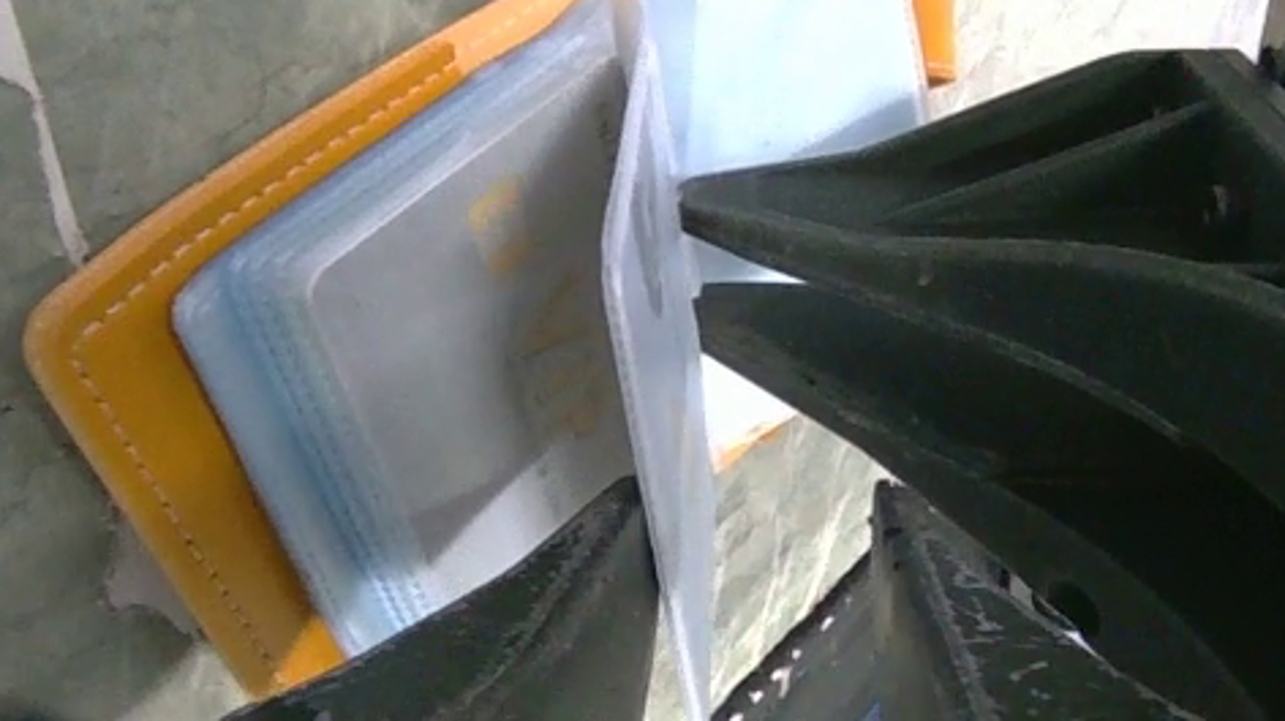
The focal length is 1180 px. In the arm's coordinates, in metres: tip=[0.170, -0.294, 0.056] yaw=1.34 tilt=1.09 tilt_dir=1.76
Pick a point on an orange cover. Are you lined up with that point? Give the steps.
Orange cover: pixel (112, 371)
Where the gripper would land if it went straight down: (565, 431)
Error right in the image ≈ -0.050 m
Error up in the image ≈ 0.030 m
Image right, in the arm's axes = (cos(yaw), sin(yaw)) = (cos(1.34), sin(1.34)) = (0.229, 0.973)
Image up, in the arm's axes = (-sin(yaw), cos(yaw)) = (-0.973, 0.229)
Move = error right * image right + error up * image up = -0.050 * (0.229, 0.973) + 0.030 * (-0.973, 0.229) = (-0.041, -0.042) m
Goal = tip + move = (0.170, -0.294) + (-0.041, -0.042) = (0.129, -0.336) m
Distance to move = sqrt((-0.041)^2 + (-0.042)^2) = 0.059 m
Lined up (within 0.02 m)? 0.059 >= 0.02, so no
